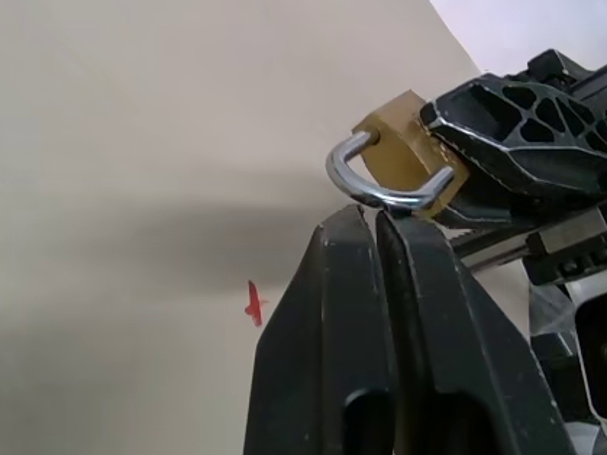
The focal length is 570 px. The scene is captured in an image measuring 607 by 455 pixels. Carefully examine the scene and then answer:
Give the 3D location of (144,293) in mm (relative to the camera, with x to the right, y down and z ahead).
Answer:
(-46, 19, 170)

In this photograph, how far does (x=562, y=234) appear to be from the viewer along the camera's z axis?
15.8cm

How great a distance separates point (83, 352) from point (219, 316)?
1.86 inches

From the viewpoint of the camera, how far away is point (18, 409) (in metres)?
0.133

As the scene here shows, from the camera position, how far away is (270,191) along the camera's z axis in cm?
23.8

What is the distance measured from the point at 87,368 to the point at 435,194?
0.321 feet

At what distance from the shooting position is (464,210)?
13.6 cm

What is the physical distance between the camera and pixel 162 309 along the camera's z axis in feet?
0.566

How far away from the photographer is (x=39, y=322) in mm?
145

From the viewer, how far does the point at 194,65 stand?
0.243 meters

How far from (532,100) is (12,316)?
0.132 meters

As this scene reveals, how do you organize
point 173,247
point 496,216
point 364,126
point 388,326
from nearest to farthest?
point 388,326
point 364,126
point 496,216
point 173,247

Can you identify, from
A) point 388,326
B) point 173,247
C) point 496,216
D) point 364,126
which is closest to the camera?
point 388,326

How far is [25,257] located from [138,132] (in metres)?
0.066

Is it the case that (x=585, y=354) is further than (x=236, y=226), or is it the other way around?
(x=236, y=226)

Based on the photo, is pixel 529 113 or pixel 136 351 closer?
pixel 529 113

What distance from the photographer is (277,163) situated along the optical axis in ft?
0.828

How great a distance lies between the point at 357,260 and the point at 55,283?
0.347 feet

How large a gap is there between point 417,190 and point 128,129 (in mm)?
124

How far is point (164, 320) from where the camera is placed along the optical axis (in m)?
0.171

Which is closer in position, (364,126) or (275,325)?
(275,325)

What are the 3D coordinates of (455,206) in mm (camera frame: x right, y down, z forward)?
(36, -5, 133)

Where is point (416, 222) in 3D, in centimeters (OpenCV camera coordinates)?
(1.7, -0.1, 8.3)
